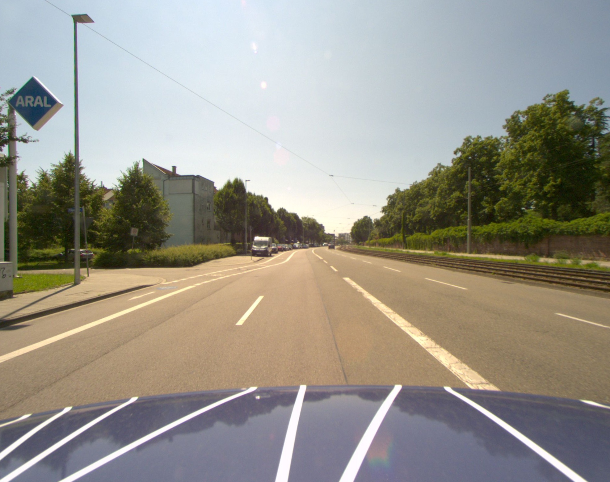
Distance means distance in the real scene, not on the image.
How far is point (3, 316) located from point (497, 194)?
158 feet

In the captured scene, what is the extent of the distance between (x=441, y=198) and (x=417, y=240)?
1323 centimetres

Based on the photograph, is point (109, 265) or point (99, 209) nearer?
point (109, 265)

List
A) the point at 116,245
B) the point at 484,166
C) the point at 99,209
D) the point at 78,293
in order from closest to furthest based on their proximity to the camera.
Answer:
the point at 78,293
the point at 116,245
the point at 99,209
the point at 484,166

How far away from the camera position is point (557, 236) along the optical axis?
2237 cm

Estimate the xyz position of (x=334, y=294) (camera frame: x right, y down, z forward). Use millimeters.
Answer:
(934, 1705, 8904)

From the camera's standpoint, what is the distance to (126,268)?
21.2 m

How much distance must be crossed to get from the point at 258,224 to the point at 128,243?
3021cm

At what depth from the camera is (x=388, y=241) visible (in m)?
79.8

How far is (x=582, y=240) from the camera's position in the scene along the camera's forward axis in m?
20.4

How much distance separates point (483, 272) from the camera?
1479 cm

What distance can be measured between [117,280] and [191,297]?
6864mm

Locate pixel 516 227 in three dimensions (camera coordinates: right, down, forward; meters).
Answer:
(19.39, -1.25, 25.93)

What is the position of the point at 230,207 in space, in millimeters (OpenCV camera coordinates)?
(-9818, -4325, 37228)

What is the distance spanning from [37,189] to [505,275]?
119 feet

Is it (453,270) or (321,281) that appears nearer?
(321,281)

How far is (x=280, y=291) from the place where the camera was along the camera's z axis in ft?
31.7

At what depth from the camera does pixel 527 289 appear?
9774 millimetres

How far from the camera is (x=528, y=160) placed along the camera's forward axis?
26.6 m

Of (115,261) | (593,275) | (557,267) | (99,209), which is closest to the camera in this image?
(593,275)

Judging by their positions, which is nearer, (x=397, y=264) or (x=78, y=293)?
(x=78, y=293)

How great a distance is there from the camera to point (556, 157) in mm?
25408

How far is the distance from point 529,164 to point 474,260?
11.8m
